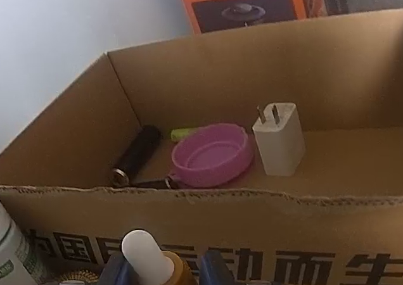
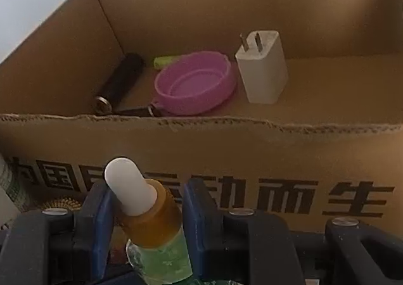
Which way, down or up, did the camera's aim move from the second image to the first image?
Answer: up
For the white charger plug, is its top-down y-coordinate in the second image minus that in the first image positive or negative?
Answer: negative
